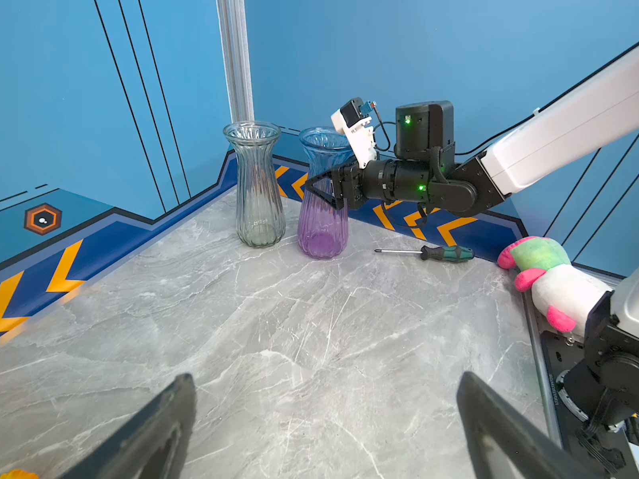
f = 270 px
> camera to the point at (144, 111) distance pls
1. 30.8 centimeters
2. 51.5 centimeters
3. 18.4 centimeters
2
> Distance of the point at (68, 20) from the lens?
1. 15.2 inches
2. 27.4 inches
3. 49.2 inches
1
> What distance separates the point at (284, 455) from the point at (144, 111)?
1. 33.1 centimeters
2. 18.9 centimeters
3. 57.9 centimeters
3
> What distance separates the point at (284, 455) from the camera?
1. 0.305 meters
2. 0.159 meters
1
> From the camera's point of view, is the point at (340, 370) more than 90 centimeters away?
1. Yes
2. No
2
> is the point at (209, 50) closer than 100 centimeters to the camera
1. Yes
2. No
1
